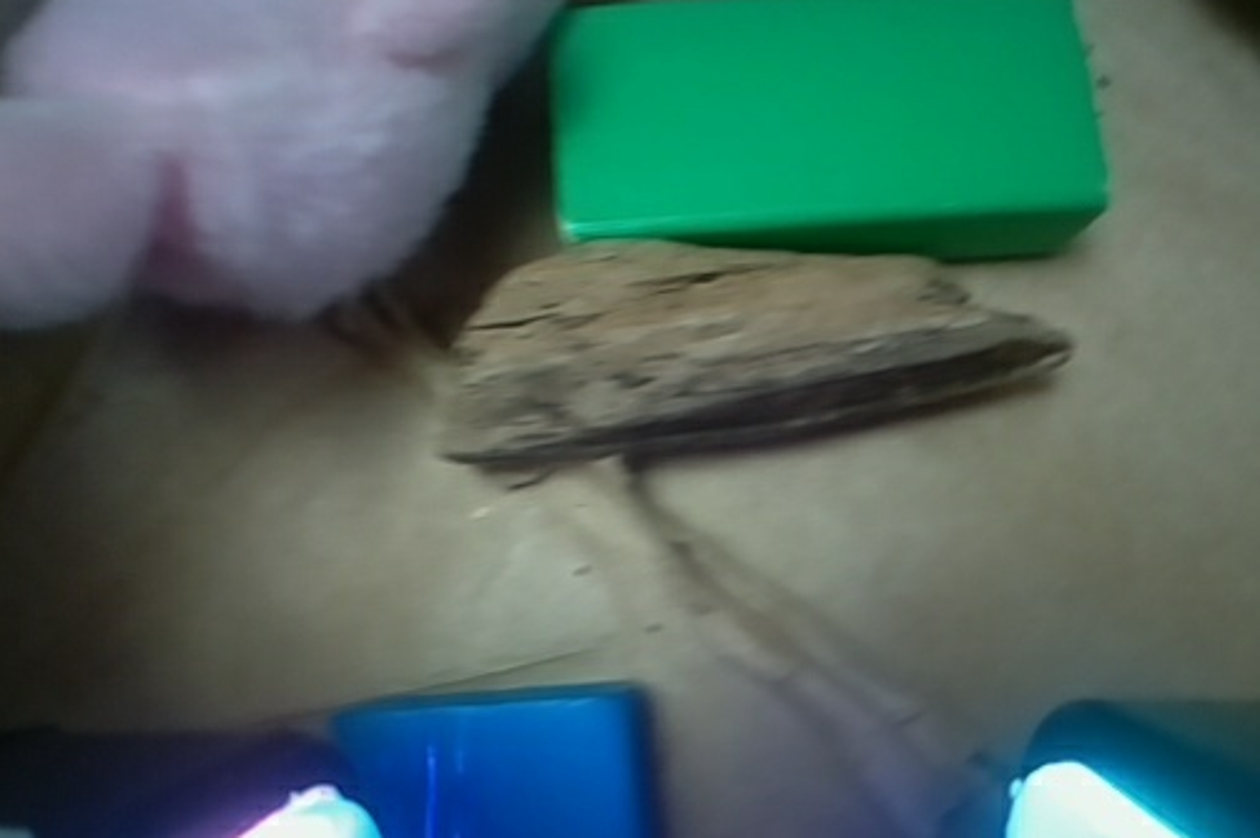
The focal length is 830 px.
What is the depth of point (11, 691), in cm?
10.0
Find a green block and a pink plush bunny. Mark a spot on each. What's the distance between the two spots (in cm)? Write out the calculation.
Green block: at (882, 119), depth ≈ 9.4 cm
Pink plush bunny: at (234, 121), depth ≈ 6.6 cm
Offset in the image plane ≈ 6.2 cm
Depth offset = 9.4 − 6.6 = 2.8 cm
Total distance = √(offset in the image plane² + depth offset²) = √(6.2² + 2.8²) = 6.8 cm
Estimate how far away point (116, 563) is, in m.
0.101
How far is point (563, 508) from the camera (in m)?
0.099
